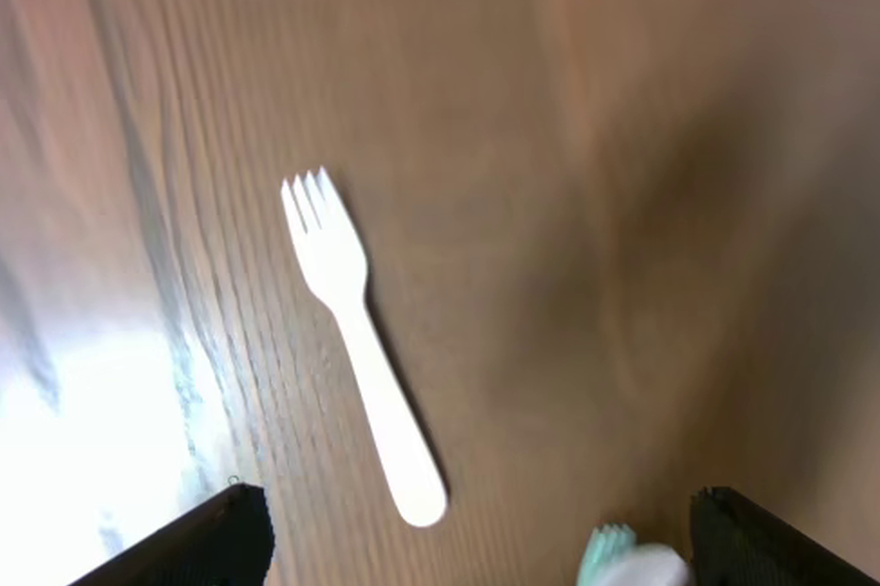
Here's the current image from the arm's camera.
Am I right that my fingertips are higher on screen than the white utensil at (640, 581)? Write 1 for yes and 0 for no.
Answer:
1
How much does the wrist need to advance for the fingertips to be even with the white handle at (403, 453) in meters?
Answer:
approximately 0.141 m
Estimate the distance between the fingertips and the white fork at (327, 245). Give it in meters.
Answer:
approximately 0.187 m
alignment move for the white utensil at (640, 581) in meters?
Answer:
right: 0.081 m, down: 0.170 m
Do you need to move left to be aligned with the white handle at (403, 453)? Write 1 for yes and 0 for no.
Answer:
1
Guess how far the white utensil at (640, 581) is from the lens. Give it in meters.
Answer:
approximately 0.282 m
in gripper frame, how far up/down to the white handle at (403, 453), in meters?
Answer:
down: 0.104 m
